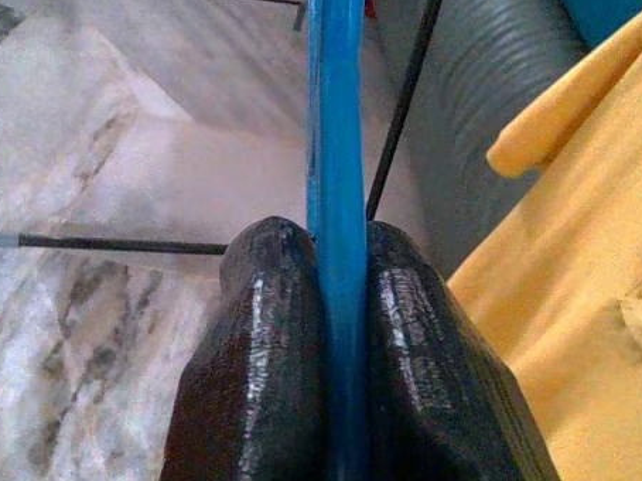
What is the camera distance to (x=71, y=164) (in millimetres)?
902

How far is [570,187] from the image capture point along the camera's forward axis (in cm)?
37.4

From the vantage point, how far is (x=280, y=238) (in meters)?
0.077

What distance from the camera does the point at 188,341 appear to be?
0.818 meters

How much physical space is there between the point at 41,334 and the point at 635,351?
719mm

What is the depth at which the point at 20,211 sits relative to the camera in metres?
0.844

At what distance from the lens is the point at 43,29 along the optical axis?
1.027m

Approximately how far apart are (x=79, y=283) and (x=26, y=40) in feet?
1.670

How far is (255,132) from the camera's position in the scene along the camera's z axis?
1023 mm

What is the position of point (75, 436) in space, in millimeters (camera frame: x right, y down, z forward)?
(-311, 249, 716)

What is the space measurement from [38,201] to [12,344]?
229mm

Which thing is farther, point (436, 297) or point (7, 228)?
point (7, 228)

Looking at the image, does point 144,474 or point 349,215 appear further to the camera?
point 144,474

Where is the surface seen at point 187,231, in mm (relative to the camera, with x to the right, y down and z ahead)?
(-211, -14, 895)

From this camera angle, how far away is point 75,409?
73.3cm

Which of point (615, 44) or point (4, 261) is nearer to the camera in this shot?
point (615, 44)

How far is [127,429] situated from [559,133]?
2.036ft

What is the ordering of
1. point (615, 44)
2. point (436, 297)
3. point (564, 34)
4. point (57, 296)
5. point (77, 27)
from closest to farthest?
1. point (436, 297)
2. point (615, 44)
3. point (564, 34)
4. point (57, 296)
5. point (77, 27)

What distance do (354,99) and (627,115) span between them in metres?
0.316

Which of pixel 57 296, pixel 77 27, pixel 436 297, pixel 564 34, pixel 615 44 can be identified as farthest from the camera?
pixel 77 27

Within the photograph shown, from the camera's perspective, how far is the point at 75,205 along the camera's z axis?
0.870 m

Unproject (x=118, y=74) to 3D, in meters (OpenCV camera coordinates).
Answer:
(-0.372, -0.304, 1.016)
